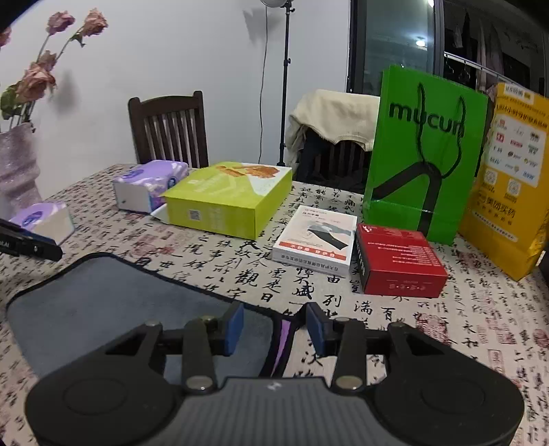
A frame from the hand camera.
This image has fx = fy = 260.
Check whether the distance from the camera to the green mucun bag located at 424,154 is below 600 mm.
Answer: yes
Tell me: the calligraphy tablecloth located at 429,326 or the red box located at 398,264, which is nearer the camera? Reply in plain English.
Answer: Between the calligraphy tablecloth located at 429,326 and the red box located at 398,264, the one that comes first in depth is the calligraphy tablecloth.
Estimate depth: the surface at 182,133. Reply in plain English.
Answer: The camera is separated from the surface at 182,133 by 993 mm.
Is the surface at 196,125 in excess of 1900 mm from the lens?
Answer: no
